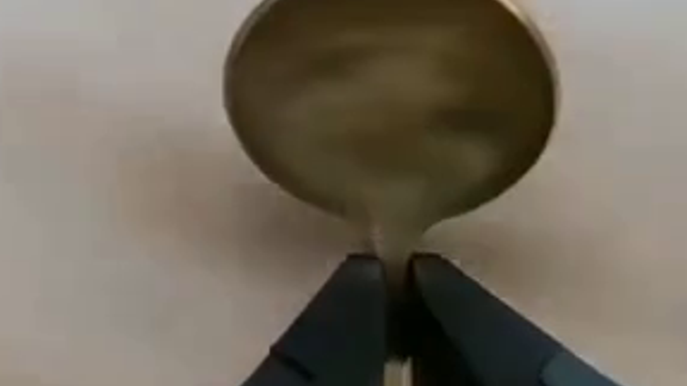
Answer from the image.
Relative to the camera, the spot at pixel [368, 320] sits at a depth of 3 in.
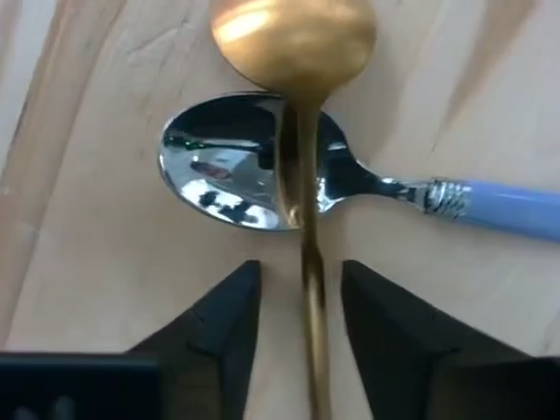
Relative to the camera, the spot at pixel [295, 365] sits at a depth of 4 in.
